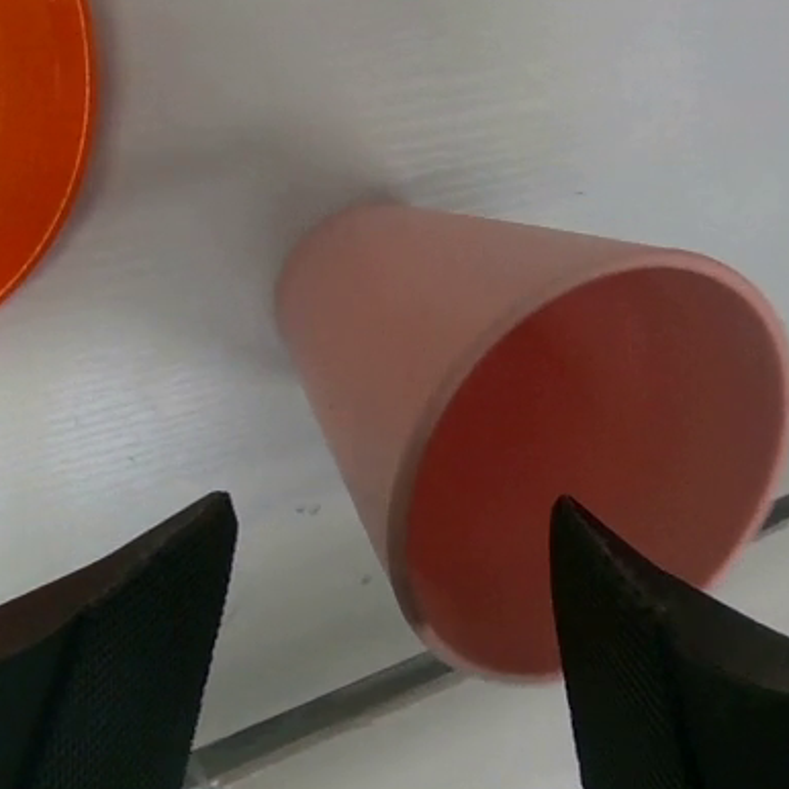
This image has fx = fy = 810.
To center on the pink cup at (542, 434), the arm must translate right.
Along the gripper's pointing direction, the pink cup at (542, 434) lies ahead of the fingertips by 4.8 cm.
